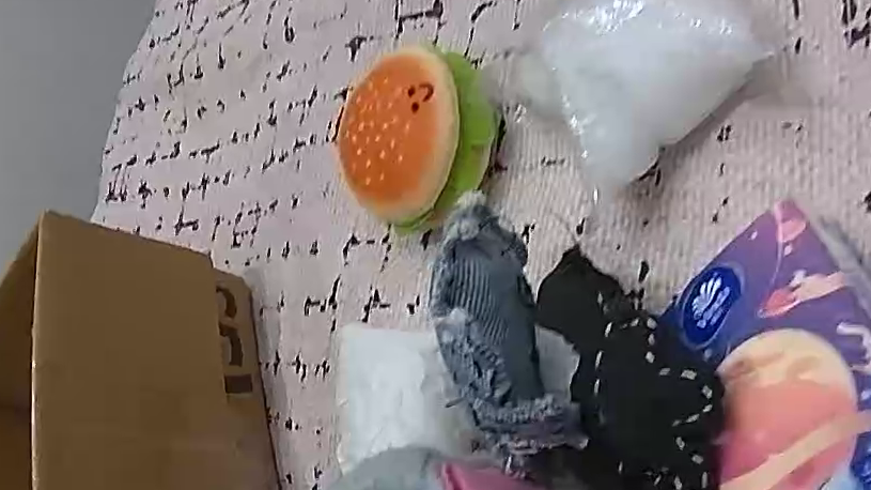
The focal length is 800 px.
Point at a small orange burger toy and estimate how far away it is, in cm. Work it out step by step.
Pixel: (419, 124)
Edges: (348, 187), (477, 83)
Apparent span = √((477 - 348)² + (187 - 83)²) = 166 px
True span ≈ 5.1 cm
Distance = focal length · true span / apparent span = 800 · 5.1 / 166 = 24.6 cm
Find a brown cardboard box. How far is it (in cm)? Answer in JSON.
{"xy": [105, 418], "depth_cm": 23.3}
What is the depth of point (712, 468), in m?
0.140
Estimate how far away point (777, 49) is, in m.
0.185
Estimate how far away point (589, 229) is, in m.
0.208
